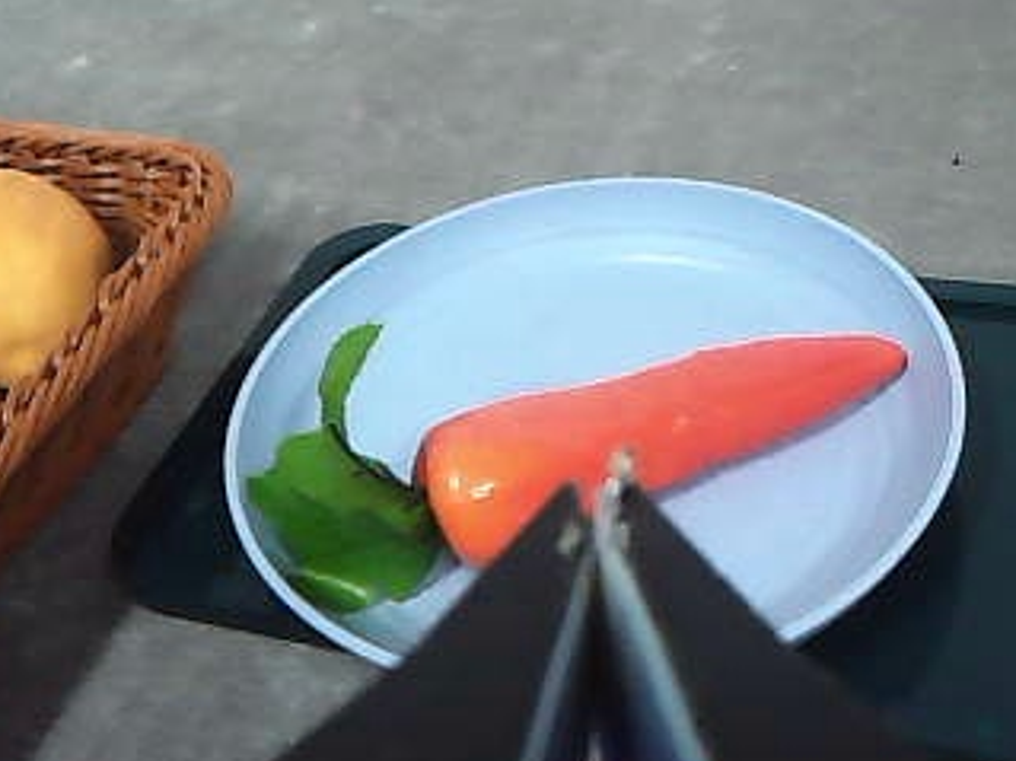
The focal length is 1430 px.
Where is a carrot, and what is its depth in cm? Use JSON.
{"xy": [702, 409], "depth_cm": 37.2}
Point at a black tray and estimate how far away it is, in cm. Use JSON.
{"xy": [992, 647], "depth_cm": 33.8}
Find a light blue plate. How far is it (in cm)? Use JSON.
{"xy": [587, 278], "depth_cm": 45.3}
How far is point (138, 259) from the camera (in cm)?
40.0
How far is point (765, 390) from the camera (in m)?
0.38
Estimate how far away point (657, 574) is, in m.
0.11
